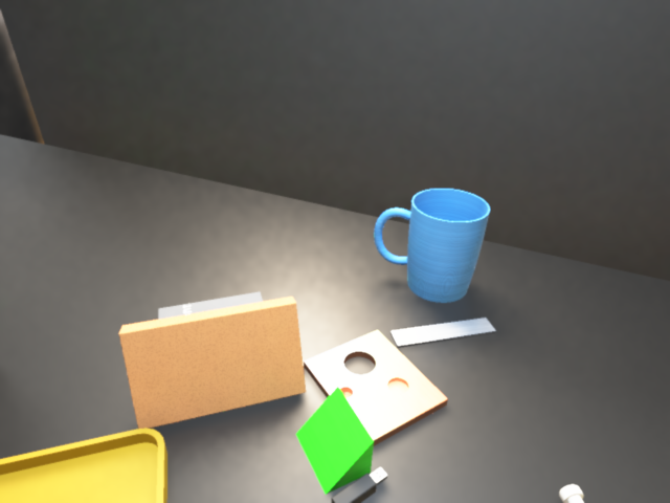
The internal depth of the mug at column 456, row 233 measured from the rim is 10.8 cm.
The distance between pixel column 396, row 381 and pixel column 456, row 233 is 16.9 cm.
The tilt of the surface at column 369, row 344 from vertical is 90°.
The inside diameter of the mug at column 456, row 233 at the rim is 8.3 cm.
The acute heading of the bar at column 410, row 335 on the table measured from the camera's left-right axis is 13°.
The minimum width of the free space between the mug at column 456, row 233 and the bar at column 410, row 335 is 3.8 cm.
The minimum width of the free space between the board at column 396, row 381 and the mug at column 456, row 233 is 8.8 cm.
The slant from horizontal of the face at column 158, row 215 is 0°.
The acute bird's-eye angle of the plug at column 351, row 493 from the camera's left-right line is 36°.
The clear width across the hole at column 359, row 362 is 3.2 cm.
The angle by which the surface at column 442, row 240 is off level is 89°.
